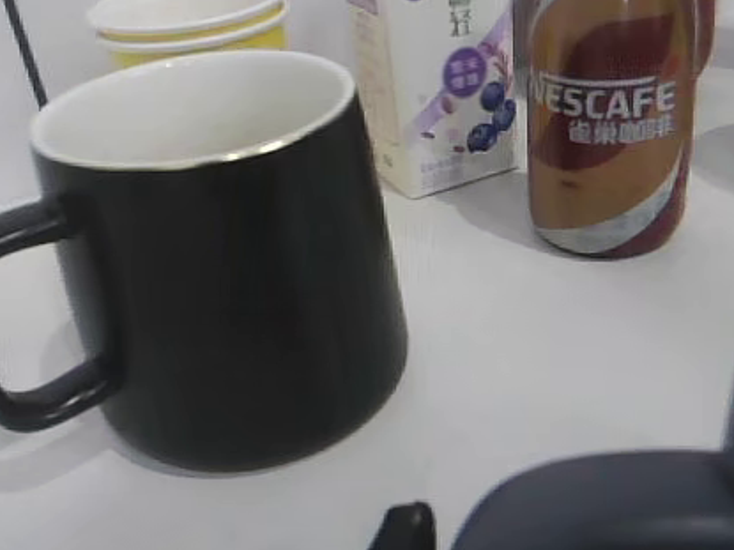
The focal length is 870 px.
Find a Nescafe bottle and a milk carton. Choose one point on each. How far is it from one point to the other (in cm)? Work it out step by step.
Nescafe bottle: pixel (611, 87), depth ≈ 27.5 cm
Milk carton: pixel (427, 2), depth ≈ 32.5 cm
Offset across the image ≈ 7.4 cm
Depth offset = 32.5 - 27.5 = 5.0 cm
Total distance = sqrt(offset across the image^2 + depth offset^2) = sqrt(7.4^2 + 5.0^2) = 8.9 cm
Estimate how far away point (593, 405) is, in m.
0.242
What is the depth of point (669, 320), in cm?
27.5
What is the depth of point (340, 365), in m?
0.227
